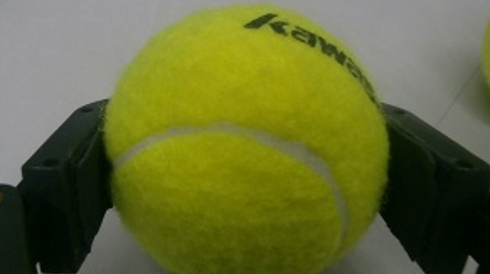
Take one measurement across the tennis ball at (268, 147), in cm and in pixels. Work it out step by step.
True span ≈ 4.7 cm
Edges: (113, 167), (386, 133)
Apparent span = √((386 - 113)² + (167 - 133)²) = 275 px
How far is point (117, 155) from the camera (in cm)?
6.3
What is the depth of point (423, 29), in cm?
16.1
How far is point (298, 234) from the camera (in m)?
0.055
